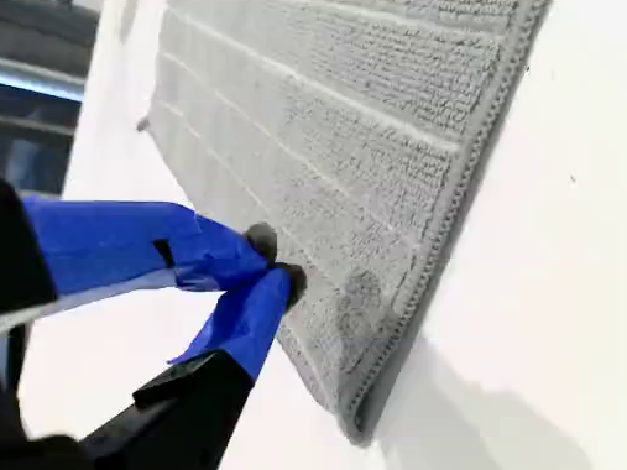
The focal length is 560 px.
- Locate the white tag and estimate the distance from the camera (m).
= white tag not visible
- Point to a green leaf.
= not in this picture
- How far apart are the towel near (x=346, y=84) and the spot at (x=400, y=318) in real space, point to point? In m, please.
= 0.072
